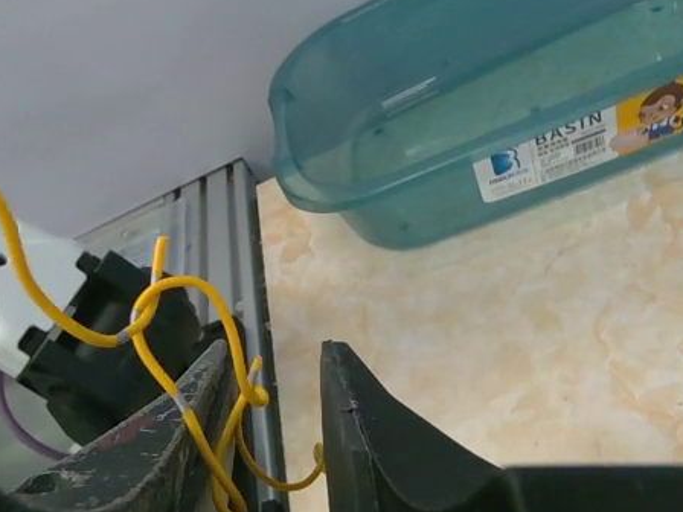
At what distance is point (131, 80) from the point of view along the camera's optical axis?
0.58 metres

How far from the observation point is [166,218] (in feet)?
2.06

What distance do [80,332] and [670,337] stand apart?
0.968 feet

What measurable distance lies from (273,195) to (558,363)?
303 millimetres

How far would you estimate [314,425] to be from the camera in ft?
1.31

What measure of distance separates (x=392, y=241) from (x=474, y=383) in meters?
0.12

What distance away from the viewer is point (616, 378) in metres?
0.34

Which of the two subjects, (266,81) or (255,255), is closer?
(255,255)

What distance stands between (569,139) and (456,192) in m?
0.07

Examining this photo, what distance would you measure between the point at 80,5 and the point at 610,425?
49.3 cm

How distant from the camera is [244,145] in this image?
0.64 m

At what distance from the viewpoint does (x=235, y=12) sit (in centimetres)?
55.5

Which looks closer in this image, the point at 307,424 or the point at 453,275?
the point at 307,424

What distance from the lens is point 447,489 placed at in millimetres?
70

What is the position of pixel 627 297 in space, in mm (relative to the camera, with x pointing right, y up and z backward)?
(157, -23, -373)

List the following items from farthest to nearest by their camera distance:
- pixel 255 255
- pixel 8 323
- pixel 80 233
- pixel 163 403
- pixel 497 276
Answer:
pixel 80 233 > pixel 255 255 > pixel 497 276 > pixel 8 323 > pixel 163 403

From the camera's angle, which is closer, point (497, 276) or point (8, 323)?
point (8, 323)

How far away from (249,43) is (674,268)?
0.38 m

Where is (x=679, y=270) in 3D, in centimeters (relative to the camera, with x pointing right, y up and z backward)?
(18.4, -0.8, -37.2)

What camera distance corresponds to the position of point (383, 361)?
413mm

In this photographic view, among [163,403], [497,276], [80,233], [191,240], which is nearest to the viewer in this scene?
[163,403]

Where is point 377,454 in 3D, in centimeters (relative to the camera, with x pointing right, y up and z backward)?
(0.4, -2.5, -8.3)

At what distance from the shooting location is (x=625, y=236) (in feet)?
1.31
